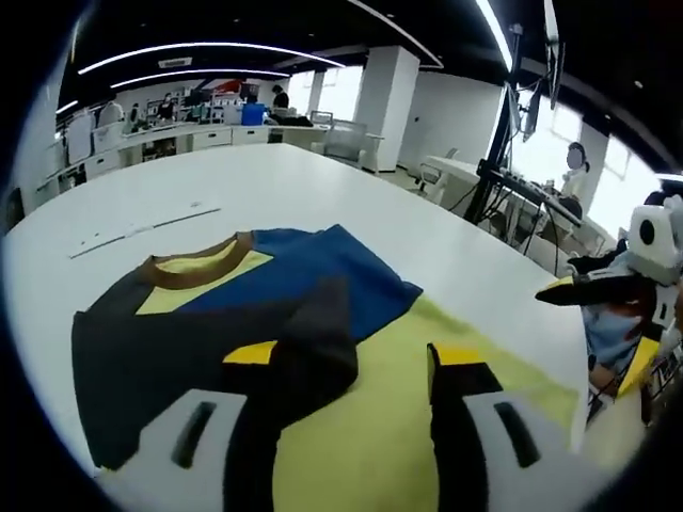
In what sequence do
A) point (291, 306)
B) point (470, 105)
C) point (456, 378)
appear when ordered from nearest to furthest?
point (456, 378)
point (291, 306)
point (470, 105)

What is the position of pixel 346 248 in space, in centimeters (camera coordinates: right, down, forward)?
(-0.6, -0.4, 25.7)

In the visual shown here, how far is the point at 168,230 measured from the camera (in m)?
0.232

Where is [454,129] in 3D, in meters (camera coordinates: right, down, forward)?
(1.996, -2.380, 3.617)

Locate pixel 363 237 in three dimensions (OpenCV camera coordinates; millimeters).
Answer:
(15, -19, 304)

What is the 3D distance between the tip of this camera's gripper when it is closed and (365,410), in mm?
54

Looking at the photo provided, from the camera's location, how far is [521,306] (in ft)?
0.774

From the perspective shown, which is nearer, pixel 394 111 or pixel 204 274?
pixel 204 274

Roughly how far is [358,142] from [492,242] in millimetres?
2373

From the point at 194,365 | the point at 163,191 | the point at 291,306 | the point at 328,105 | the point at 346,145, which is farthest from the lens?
the point at 328,105

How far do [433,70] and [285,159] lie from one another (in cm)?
486.4

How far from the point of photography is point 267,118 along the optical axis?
6.733 ft

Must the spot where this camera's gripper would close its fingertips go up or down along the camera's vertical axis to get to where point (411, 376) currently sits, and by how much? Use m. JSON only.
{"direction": "down", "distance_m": 0.043}

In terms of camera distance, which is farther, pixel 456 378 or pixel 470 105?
pixel 470 105

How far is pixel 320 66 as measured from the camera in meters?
4.480

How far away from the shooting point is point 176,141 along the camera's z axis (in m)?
2.916

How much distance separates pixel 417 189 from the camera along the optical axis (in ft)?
9.797

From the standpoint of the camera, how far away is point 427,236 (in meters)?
0.345

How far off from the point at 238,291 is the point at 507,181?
0.638 metres

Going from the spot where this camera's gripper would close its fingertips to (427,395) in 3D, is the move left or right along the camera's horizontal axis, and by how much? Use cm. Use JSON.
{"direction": "right", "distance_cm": 5.7}

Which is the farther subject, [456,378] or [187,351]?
[187,351]

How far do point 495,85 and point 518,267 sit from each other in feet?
15.286

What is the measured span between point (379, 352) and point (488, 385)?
0.342ft

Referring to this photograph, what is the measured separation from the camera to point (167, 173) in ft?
1.357

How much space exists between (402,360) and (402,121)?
4582 millimetres

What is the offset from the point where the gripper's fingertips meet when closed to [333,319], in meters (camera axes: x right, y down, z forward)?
(-0.012, 0.002, 0.045)

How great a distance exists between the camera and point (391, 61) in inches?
115.41
